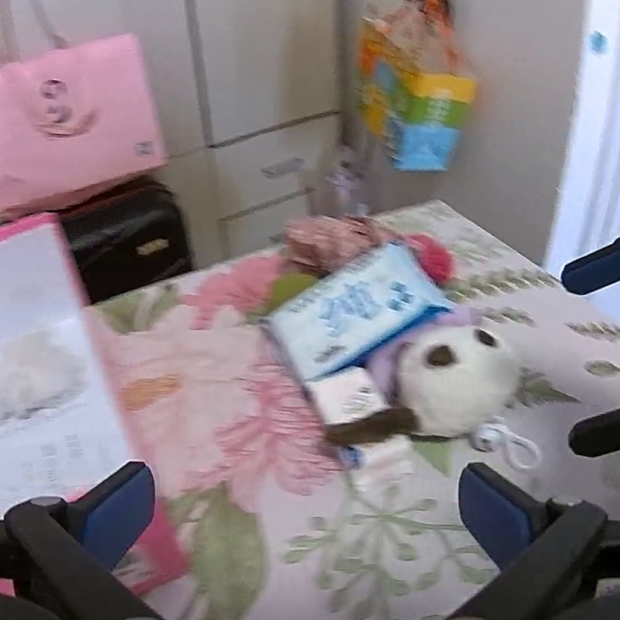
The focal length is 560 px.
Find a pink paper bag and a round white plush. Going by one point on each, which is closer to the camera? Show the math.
Pink paper bag: pixel (63, 126), depth ≈ 81.2 cm
Round white plush: pixel (458, 376), depth ≈ 33.7 cm
Compare the depths: 33.7 < 81.2
Answer: round white plush
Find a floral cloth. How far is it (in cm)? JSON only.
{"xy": [279, 535], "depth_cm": 31.9}
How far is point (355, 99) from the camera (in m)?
1.196
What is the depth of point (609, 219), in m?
0.854
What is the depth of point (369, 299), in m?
0.406
